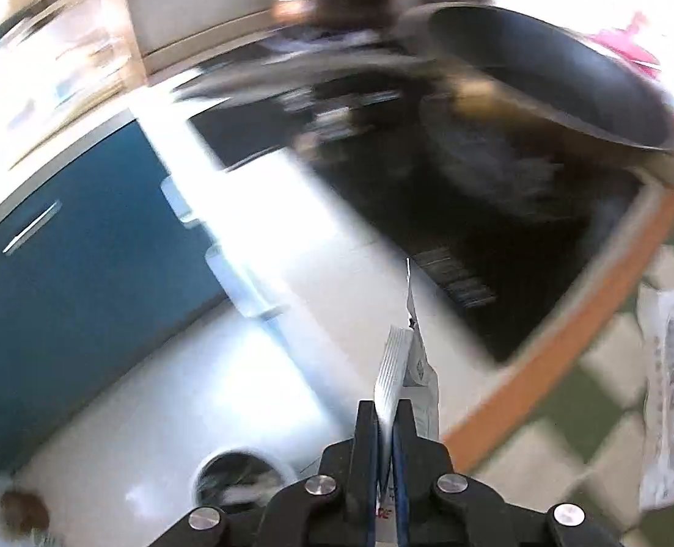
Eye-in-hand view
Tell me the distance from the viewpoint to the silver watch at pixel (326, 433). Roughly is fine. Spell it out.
No silver watch visible.
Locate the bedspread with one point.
No bedspread visible.
Give the pixel coordinates of the black stovetop.
(489, 239)
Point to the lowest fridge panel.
Not in this picture.
